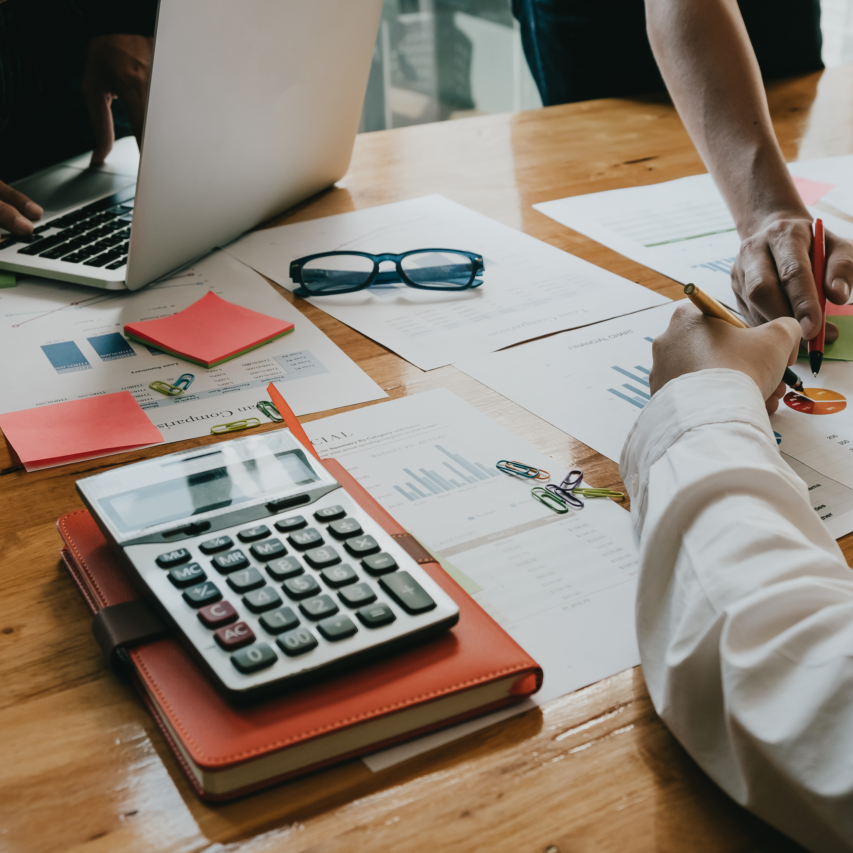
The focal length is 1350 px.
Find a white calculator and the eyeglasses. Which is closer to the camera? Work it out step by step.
White calculator: at (264, 561), depth ≈ 58.9 cm
Eyeglasses: at (372, 276), depth ≈ 94.9 cm
Comparison: 58.9 < 94.9
Answer: white calculator
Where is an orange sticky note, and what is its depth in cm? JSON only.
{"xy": [209, 330], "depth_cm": 85.7}
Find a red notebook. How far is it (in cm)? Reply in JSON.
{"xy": [313, 708], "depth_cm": 54.7}
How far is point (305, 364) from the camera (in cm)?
83.3
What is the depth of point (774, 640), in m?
0.541
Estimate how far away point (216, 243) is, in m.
0.985
